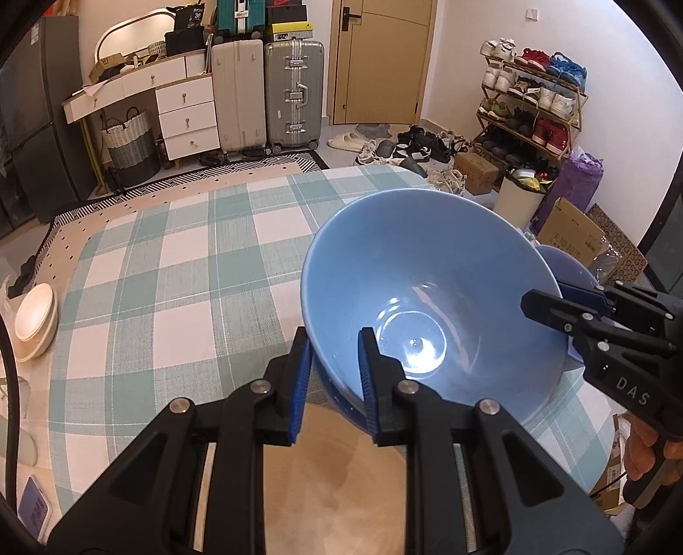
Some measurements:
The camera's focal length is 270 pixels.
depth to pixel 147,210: 51.7 cm
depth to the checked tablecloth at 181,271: 40.7 cm
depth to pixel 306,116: 187.3 cm
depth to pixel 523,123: 148.4 cm
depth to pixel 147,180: 176.2 cm
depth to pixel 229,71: 137.7 cm
